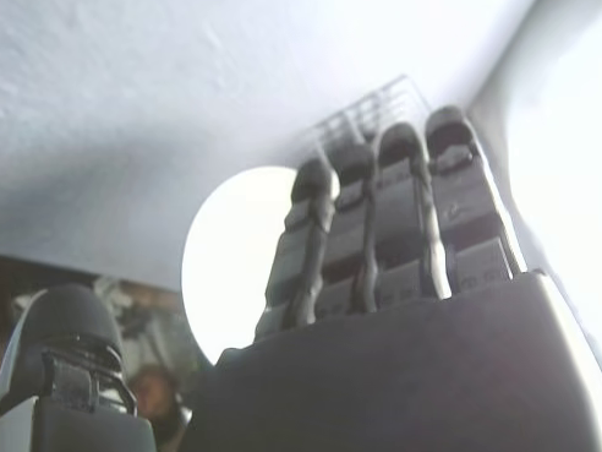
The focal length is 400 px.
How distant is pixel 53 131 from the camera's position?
11.48 inches

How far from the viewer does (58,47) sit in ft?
0.779

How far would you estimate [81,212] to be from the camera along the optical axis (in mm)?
398

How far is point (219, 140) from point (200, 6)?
0.152 metres

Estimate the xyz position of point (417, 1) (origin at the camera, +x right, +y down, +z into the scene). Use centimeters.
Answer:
(10.2, -19.4, 36.0)

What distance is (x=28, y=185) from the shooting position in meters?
0.329

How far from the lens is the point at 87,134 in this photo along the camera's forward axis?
12.22 inches

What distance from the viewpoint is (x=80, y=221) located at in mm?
411

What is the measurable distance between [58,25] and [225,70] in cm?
12.0

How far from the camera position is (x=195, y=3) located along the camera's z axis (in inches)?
10.12

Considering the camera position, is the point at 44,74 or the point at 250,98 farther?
the point at 250,98

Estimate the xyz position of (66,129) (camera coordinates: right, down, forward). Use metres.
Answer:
(-0.167, -0.069, 0.296)

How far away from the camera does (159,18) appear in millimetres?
255

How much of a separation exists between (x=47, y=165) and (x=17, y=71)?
0.097m

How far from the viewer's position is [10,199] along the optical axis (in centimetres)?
33.1

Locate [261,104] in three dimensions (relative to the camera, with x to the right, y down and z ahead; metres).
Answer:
(-0.037, -0.112, 0.383)

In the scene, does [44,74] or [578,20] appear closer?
[44,74]

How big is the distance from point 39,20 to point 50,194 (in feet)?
0.566

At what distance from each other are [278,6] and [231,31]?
3.6 cm

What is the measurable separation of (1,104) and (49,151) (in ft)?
0.189
